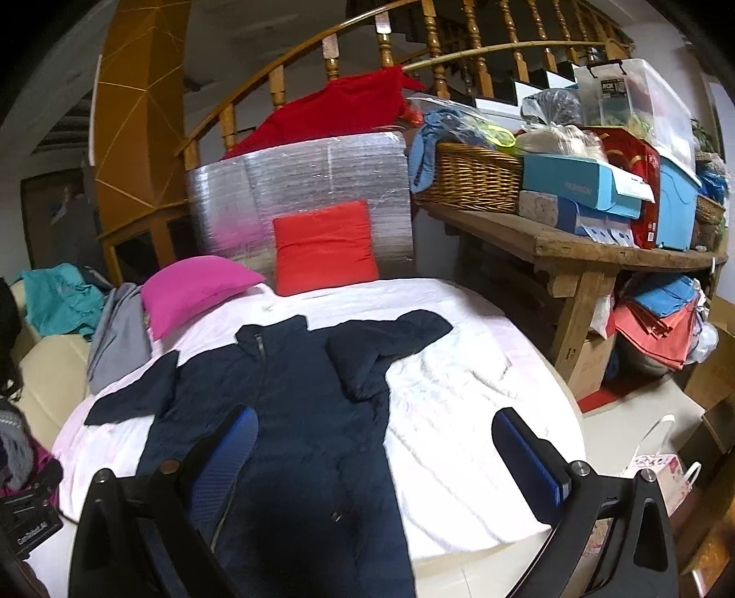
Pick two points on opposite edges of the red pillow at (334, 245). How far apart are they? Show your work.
True size ≈ 39.2 cm
Edges: (276, 256), (370, 239)
Apparent size = √((370 - 276)² + (256 - 239)²) = 96 px
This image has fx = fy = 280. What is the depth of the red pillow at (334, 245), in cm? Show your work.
Depth = focal length · true size / apparent size = 280 · 39.2 / 96 = 114.3 cm
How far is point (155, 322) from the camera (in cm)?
64.5
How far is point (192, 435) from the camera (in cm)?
40.1
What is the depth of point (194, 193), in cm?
101.9
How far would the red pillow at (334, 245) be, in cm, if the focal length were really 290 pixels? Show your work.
Depth = focal length · true size / apparent size = 290 · 39.2 / 96 = 118.4 cm
